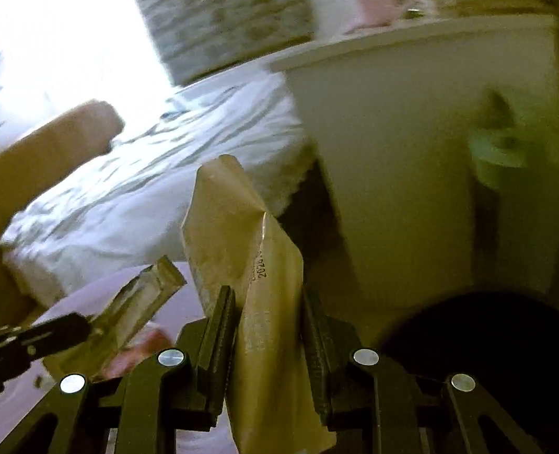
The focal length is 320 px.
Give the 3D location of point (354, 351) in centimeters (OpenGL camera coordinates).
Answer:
(2.2, -3.5, -8.6)

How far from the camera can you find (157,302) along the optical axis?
0.181 metres

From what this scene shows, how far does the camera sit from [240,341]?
0.325 feet

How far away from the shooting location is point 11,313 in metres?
1.519

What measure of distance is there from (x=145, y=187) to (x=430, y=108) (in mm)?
1109

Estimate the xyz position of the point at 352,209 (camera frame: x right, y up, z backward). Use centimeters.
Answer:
(18.1, 4.3, -78.2)

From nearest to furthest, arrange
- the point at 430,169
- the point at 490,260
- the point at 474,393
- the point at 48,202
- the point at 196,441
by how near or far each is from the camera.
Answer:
the point at 474,393 → the point at 196,441 → the point at 490,260 → the point at 430,169 → the point at 48,202

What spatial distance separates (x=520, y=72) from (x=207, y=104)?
2022 millimetres

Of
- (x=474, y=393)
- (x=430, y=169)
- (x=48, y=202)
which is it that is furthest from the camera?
(x=48, y=202)

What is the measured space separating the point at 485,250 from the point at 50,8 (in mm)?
3291

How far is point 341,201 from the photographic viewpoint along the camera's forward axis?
784mm

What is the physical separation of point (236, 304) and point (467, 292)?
0.321 meters

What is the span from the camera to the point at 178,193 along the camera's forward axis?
900 mm

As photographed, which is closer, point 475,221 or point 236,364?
point 236,364

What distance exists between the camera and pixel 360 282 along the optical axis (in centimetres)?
93.1

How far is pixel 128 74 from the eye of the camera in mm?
2346

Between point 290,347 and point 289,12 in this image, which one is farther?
point 289,12

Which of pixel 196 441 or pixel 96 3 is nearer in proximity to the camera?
pixel 196 441

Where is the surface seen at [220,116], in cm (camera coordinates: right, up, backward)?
(-34.5, 65.3, -180.6)

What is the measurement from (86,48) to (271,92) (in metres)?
1.957

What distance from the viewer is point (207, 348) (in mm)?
87

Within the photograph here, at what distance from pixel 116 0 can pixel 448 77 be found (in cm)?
259.6

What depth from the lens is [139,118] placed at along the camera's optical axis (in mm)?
2570
